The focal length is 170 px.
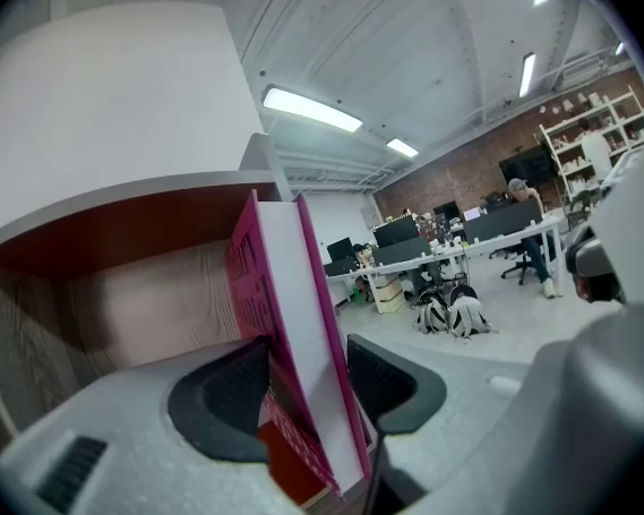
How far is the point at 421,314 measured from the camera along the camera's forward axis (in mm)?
1712

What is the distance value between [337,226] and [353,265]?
66.11 inches

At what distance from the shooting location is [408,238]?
6.884ft

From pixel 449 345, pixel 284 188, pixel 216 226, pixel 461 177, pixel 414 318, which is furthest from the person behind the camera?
pixel 461 177

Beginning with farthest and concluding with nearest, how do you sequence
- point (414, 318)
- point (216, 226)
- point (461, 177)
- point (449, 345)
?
point (461, 177)
point (414, 318)
point (449, 345)
point (216, 226)

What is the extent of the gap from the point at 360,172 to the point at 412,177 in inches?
70.77

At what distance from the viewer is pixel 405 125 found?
2525 millimetres

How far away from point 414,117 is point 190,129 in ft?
11.868

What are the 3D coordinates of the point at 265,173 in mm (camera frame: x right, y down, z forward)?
(-43, -65, 120)

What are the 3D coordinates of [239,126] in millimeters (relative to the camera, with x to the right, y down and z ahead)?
(-155, -254, 257)

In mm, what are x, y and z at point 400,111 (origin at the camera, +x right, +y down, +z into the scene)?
(1291, -2318, 2118)

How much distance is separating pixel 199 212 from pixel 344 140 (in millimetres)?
3207

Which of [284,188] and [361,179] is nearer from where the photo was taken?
[284,188]

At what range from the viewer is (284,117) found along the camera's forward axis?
61.54 inches

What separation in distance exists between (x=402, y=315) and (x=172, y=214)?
2.699 m

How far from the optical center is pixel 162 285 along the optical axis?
154 mm

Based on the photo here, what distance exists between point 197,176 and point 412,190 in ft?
18.256

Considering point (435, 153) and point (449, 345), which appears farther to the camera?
point (435, 153)

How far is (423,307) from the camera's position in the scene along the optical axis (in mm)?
1706

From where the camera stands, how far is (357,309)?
313.8 centimetres

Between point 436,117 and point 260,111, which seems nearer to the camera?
point 260,111

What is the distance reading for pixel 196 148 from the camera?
0.662 ft

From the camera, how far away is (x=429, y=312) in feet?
5.440
